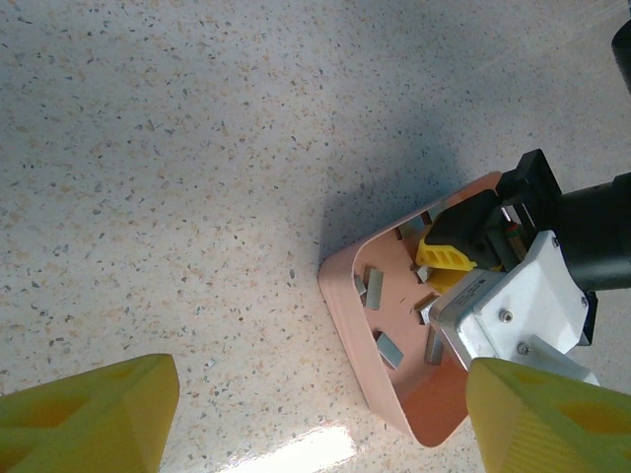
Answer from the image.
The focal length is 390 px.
### the depth at pixel (454, 29) in centimeters?
35.9 cm.

### Tell me which of pixel (299, 338) and pixel (16, 294) sits nearer to the lens.
Pixel (16, 294).

### I need to know: is pixel (434, 126) over 15 cm from the camera?
Yes.

### Which has the larger depth value, pixel (29, 452) or pixel (284, 249)?
Pixel (284, 249).

### Estimate depth: pixel (468, 211). Give it in centimeters.
23.0 cm.

### What is the distance between pixel (16, 294) and pixel (468, 211), measured point to point in centimeters?
23.3 cm.

### Pixel (454, 29) and pixel (434, 126): distance in centimeters?
11.2 cm.

